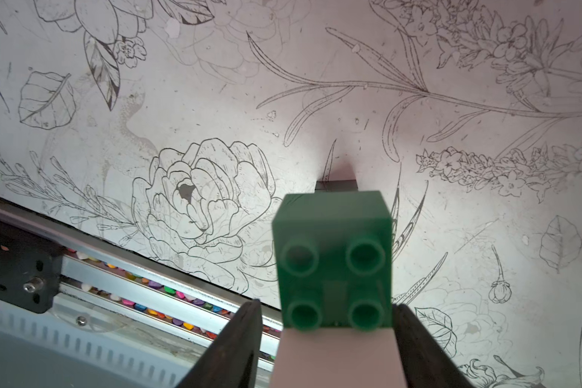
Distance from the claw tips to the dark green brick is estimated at 49 mm.
